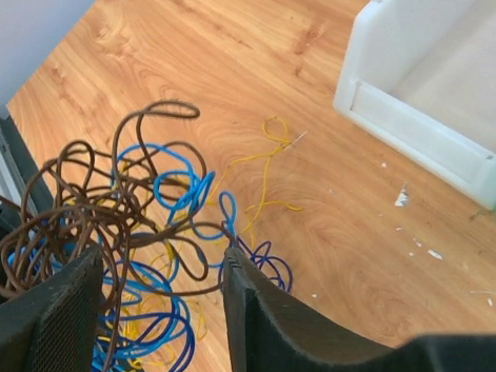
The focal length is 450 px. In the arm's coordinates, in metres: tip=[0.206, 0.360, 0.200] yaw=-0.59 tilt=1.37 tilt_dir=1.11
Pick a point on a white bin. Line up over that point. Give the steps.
White bin: pixel (492, 27)
Spot straight below the gripper: (323, 343)
Gap right in the picture ≈ 0.145 m
Gap up in the picture ≈ 0.193 m
Picture right, in the arm's axes = (cos(yaw), sin(yaw)) = (cos(-0.59), sin(-0.59)) = (0.831, -0.556)
Picture up, in the arm's axes = (-sin(yaw), cos(yaw)) = (0.556, 0.831)
Move = gap right * picture right + gap up * picture up = 0.145 * (0.831, -0.556) + 0.193 * (0.556, 0.831) = (0.228, 0.080) m
New position = tip + move = (0.206, 0.360) + (0.228, 0.080) = (0.434, 0.440) m
Distance to move = sqrt(0.228^2 + 0.080^2) = 0.242 m
Lined up already (within 0.02 m)? 0.242 >= 0.02, so no
